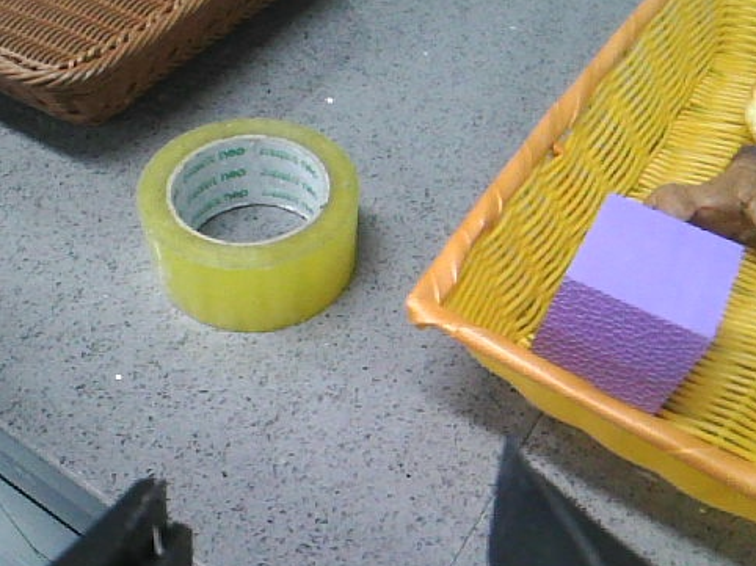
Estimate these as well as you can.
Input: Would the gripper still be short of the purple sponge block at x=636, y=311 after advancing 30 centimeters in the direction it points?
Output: no
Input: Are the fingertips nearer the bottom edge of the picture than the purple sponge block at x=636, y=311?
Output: Yes.
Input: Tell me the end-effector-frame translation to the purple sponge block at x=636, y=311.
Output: It's 119 millimeters right, 33 millimeters down and 188 millimeters forward in the gripper's frame.
